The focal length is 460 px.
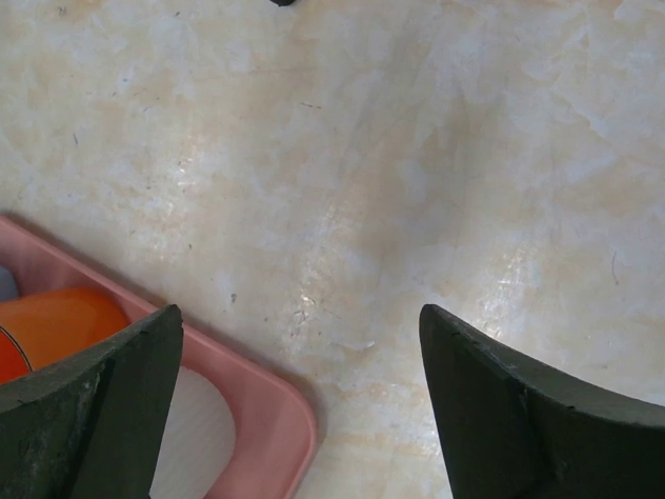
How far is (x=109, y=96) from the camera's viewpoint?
0.972 feet

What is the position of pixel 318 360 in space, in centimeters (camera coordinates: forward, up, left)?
(28.6, -7.0, 0.9)

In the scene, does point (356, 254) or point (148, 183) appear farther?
point (148, 183)

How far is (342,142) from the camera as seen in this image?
26.5 centimetres

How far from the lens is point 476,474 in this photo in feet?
0.334

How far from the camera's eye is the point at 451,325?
0.122m

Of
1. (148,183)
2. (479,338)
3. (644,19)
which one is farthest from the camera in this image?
(148,183)

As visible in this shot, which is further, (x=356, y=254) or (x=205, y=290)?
(x=205, y=290)

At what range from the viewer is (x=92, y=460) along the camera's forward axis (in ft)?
0.269

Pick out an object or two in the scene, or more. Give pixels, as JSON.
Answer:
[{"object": "orange cup", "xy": [3, 333]}]

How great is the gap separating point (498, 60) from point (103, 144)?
0.825 feet

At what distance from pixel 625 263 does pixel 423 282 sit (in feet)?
0.337

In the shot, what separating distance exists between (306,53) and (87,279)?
211 millimetres

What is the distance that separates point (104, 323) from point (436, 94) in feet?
0.810

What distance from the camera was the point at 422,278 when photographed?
0.264m

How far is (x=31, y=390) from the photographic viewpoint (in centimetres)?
7.7

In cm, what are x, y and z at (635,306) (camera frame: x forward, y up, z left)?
(24.1, -3.0, -15.7)

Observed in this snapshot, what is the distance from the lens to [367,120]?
10.23 inches
